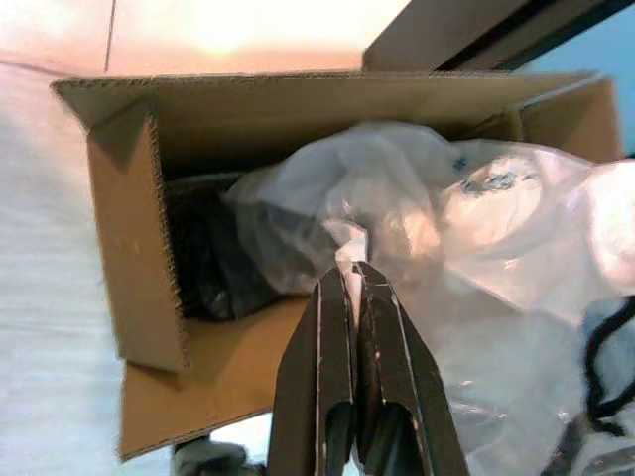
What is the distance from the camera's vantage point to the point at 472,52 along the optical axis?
0.546 meters

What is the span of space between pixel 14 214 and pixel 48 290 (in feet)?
0.378

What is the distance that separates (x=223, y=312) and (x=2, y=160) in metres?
0.397

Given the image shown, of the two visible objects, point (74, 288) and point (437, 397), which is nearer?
point (437, 397)

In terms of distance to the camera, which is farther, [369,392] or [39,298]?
[39,298]

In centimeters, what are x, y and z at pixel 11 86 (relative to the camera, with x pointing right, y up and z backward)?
(-45.2, 21.8, -58.6)

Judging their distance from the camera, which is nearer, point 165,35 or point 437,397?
point 437,397

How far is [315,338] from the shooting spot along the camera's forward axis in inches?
3.05

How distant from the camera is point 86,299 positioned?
0.575m

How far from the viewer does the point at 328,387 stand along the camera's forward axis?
0.067 metres

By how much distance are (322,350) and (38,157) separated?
663 millimetres

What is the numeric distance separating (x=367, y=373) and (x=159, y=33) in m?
0.756

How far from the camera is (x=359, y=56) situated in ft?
2.617

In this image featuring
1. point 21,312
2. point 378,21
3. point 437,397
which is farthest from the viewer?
point 378,21

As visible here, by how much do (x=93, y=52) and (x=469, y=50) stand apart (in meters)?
0.570

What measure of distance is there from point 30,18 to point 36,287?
0.409m

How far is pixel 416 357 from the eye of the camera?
75 mm

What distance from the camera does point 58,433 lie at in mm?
556

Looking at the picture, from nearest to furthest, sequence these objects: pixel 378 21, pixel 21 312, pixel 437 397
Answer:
pixel 437 397, pixel 21 312, pixel 378 21

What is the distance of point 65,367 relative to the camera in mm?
562

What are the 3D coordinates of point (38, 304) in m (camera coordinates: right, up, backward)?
(-0.394, -0.097, -0.558)

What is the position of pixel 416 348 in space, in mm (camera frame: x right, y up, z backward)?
(18, -22, -77)

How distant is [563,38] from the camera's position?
420 millimetres
